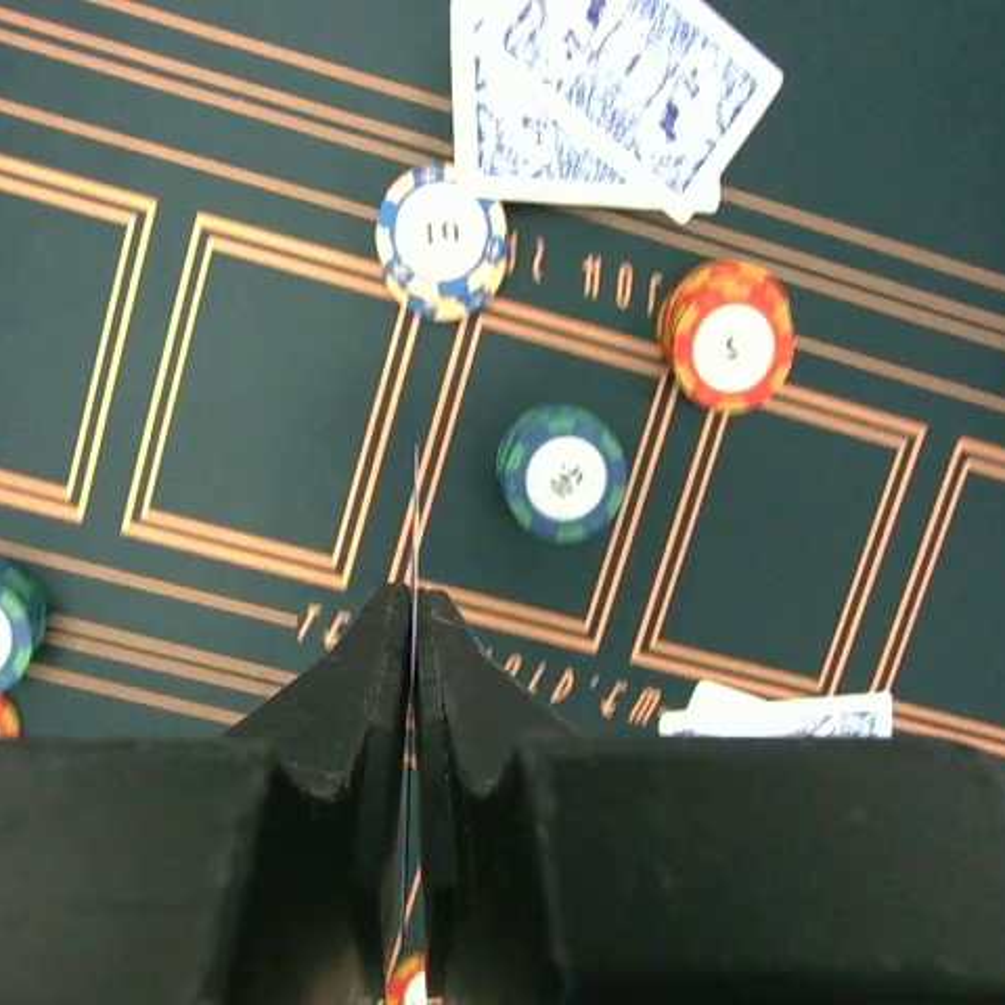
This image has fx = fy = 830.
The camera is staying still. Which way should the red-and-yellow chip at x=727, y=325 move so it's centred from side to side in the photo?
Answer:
left
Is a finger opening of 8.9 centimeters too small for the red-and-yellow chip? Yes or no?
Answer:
no
